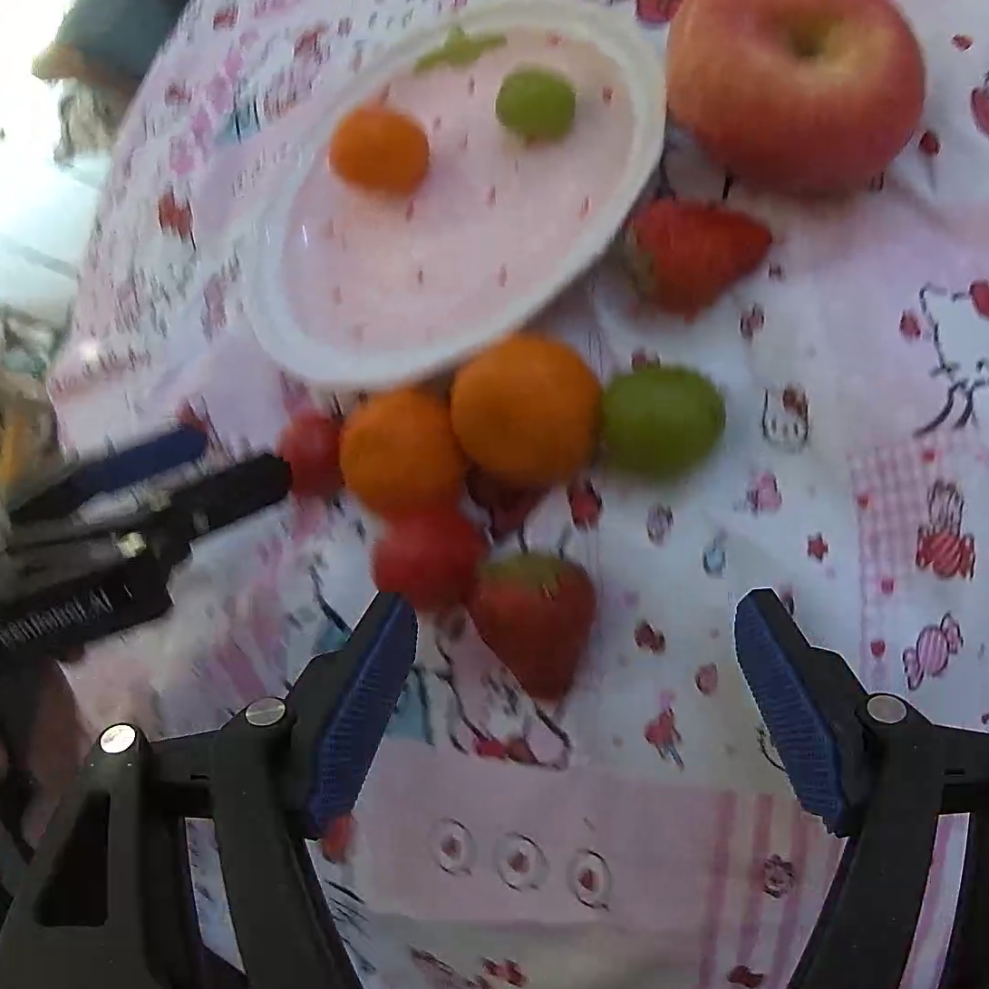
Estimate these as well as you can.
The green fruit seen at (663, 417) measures 3 centimeters across.
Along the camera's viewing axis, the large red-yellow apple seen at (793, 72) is 11 centimeters out.
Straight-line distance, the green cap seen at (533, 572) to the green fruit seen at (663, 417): 5 centimeters.
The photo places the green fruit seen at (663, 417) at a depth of 14 centimeters.
